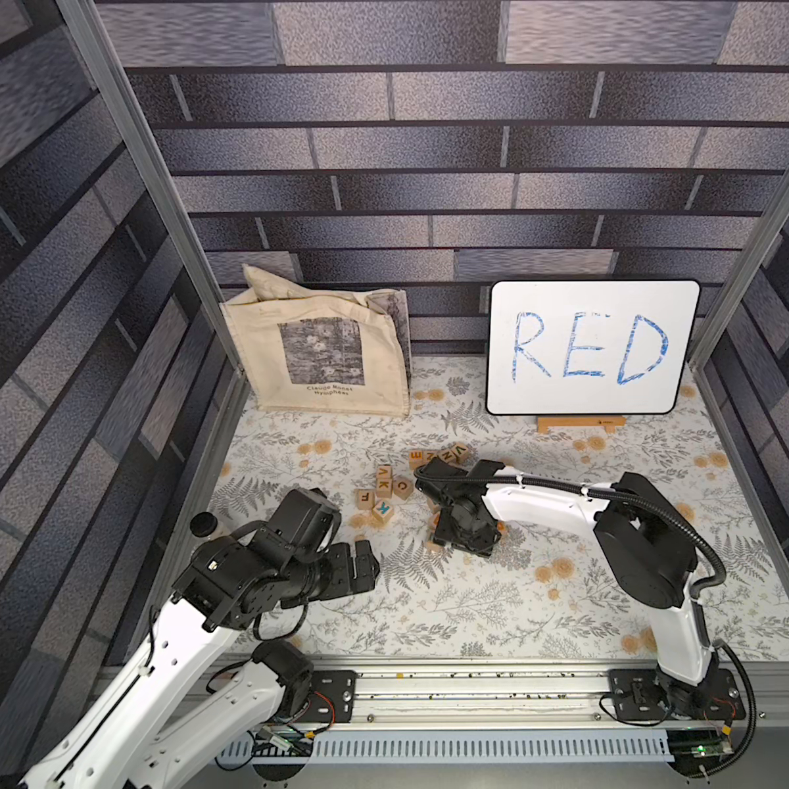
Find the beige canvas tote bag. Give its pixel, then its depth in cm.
(334, 352), 102.2 cm
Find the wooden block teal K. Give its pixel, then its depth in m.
(382, 511), 0.932 m
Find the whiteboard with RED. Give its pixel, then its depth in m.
(556, 347), 0.983 m
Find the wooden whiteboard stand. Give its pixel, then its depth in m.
(544, 423), 1.068 m
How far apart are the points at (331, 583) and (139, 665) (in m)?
0.230
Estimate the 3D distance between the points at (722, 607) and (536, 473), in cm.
40.4
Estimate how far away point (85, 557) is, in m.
0.740
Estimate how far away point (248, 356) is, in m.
1.012
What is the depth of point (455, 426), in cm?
109.9
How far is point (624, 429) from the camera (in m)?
1.094
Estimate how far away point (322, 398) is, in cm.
110.2
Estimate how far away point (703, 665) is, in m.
0.634
